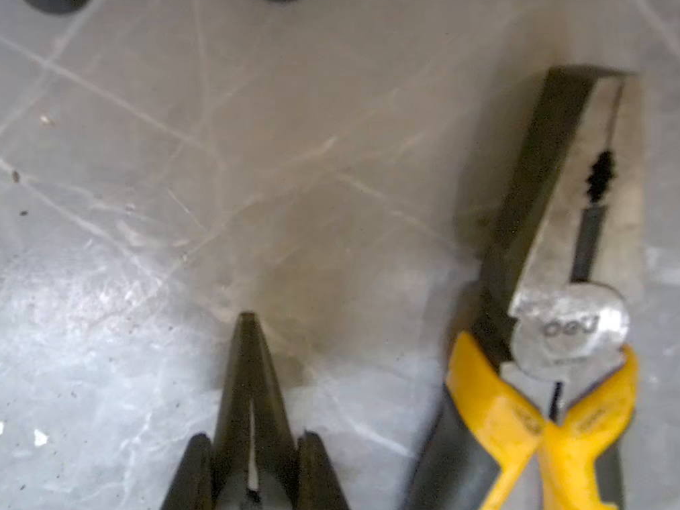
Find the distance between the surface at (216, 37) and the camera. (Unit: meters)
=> About 0.075 m
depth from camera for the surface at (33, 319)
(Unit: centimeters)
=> About 9.3 cm
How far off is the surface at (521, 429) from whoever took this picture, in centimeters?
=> About 10.8 cm
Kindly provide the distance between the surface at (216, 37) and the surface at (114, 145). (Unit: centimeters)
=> About 2.8 cm
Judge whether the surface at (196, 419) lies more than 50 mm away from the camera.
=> Yes
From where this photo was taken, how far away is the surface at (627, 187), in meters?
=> About 0.088 m
